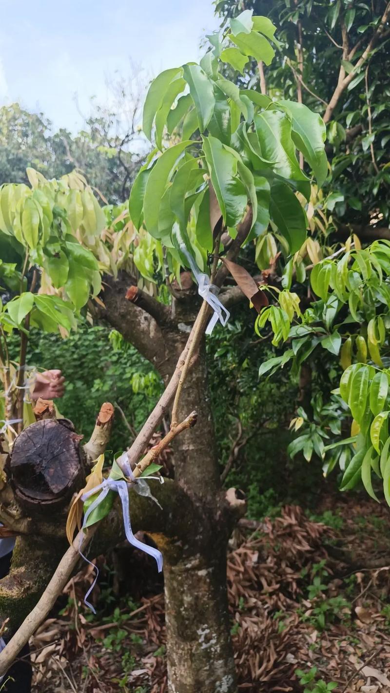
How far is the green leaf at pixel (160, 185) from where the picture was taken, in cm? 66.3 centimetres
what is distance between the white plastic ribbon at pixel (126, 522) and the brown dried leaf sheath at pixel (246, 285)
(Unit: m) 0.355 metres
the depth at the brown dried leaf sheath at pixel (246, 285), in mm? 647 millimetres
